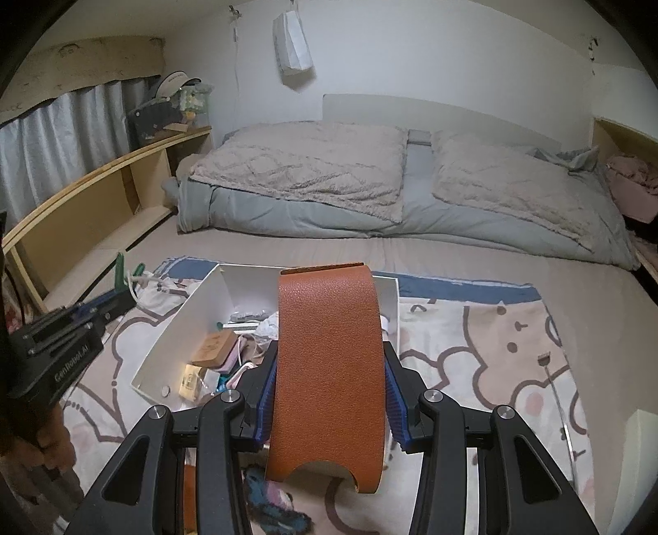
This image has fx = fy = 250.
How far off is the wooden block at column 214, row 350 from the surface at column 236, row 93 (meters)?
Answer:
I'd say 1.140m.
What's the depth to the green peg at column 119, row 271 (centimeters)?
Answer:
It's roughly 18.3cm from the lens.
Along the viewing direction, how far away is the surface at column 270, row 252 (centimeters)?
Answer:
The depth is 67.5cm.
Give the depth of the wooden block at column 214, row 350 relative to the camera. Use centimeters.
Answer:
Somewhere near 34.0cm.
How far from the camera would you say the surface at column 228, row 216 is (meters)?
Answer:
I'd estimate 0.723m.
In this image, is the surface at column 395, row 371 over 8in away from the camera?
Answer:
No.
